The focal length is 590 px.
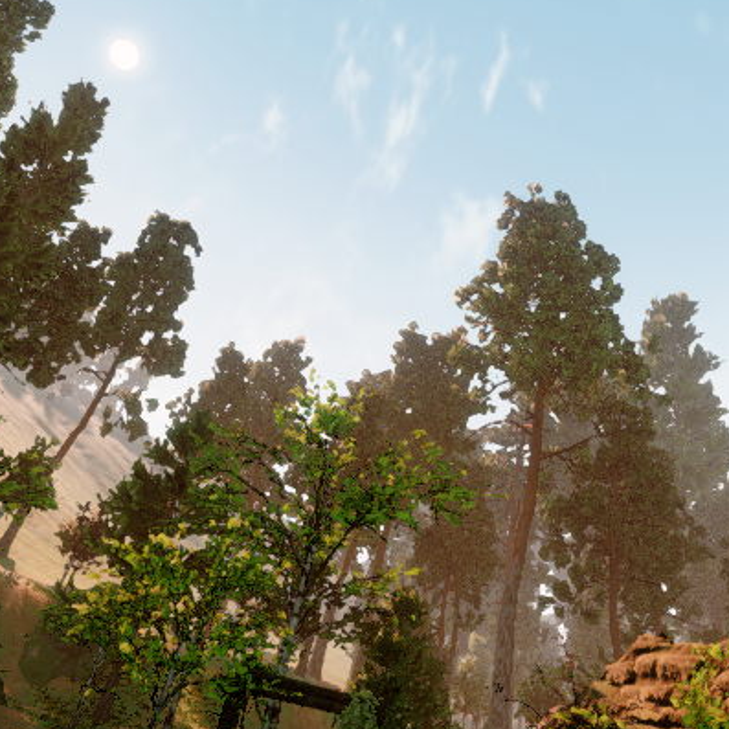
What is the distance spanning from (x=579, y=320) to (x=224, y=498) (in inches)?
1689

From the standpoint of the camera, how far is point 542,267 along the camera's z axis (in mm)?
64299

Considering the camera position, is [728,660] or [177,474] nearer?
[728,660]

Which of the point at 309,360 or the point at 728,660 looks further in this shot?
the point at 309,360

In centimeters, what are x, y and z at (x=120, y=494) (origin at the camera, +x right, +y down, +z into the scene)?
(-1187, 616, 2900)

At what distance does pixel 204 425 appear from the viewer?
1235 inches

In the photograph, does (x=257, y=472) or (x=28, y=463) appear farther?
(x=257, y=472)

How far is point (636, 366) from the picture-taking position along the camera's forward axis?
5362cm

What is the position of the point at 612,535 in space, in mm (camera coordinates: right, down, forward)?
(20250, 13704, 50057)

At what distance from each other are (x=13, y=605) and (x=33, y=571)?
13977mm

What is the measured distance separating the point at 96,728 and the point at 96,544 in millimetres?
7483

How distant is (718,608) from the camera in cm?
7224

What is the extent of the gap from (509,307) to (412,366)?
12.6 metres

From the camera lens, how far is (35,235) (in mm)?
40814

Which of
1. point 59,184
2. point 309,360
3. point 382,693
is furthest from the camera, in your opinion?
point 309,360

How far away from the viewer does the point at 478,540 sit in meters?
61.0

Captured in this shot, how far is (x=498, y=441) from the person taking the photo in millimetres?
79470

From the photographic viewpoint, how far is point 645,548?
163ft

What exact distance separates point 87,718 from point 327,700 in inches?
733

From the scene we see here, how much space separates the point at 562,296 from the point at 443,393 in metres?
15.7

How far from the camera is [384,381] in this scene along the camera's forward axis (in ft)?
213

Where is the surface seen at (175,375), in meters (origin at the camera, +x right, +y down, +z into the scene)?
(-15.24, 0.68, 47.21)

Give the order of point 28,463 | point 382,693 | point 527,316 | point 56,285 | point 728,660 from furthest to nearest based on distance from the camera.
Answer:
point 527,316 > point 56,285 > point 28,463 > point 382,693 > point 728,660
